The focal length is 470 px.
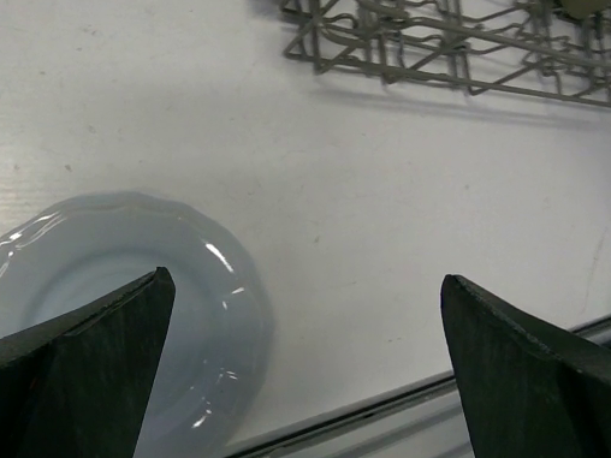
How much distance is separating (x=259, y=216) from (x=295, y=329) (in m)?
0.074

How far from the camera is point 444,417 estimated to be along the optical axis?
0.339m

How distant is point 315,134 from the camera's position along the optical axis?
317 mm

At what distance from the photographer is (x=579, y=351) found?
8.3cm

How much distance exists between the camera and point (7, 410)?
7.6 centimetres

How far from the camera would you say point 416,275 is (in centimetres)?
34.4

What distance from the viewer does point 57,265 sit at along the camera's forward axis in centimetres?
23.2

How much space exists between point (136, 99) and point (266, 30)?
0.099m

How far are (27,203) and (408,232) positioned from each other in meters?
0.240

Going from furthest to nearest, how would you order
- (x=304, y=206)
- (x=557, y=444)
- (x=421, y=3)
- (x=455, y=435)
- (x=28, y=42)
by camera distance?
(x=421, y=3) → (x=455, y=435) → (x=304, y=206) → (x=28, y=42) → (x=557, y=444)

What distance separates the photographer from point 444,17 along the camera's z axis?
38.3cm

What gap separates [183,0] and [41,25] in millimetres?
80

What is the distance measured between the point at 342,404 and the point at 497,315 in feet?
0.735

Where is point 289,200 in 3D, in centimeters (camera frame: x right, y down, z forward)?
(-1.0, -1.9, 30.4)

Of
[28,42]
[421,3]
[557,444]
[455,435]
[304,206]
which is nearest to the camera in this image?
[557,444]

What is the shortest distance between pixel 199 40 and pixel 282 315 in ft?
0.577

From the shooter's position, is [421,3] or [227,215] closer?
[227,215]

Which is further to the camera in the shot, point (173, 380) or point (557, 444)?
point (173, 380)

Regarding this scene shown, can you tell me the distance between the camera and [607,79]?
0.477m

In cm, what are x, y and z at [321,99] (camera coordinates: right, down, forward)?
(1.1, -8.9, 32.3)

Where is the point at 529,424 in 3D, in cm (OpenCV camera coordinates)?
(4.1, 3.6, 8.4)

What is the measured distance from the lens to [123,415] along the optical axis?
11.6cm
